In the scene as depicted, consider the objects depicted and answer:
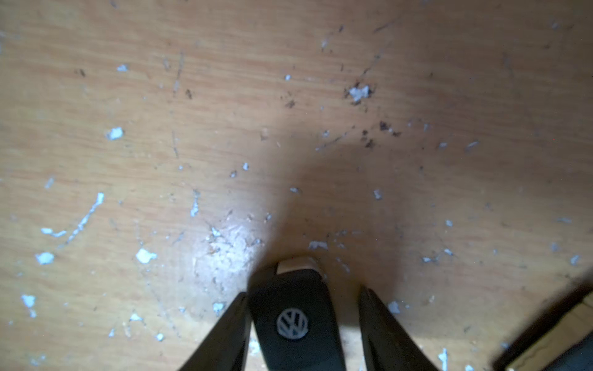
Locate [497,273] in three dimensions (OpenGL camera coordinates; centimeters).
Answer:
(8.8, -3.8, -9.3)

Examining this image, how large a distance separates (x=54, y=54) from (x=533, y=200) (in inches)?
8.12

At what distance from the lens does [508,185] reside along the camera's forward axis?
8.7cm

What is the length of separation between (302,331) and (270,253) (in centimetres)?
3.1

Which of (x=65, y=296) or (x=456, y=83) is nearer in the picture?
(x=456, y=83)

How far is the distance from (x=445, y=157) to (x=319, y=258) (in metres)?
0.067

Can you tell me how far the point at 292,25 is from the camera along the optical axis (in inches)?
3.14

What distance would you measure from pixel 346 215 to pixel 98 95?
11.5 centimetres

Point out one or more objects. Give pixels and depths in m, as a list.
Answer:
- car key [294, 324]: 0.081 m

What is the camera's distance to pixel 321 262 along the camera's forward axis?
9.5 cm

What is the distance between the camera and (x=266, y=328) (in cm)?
8.2

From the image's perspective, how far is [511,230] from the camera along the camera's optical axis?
3.52 inches

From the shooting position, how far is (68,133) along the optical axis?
0.293ft

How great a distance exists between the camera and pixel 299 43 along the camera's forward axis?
8.1 centimetres

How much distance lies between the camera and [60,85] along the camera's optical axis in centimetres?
8.6

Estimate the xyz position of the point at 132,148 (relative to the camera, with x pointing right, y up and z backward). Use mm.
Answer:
(-72, 14, -90)
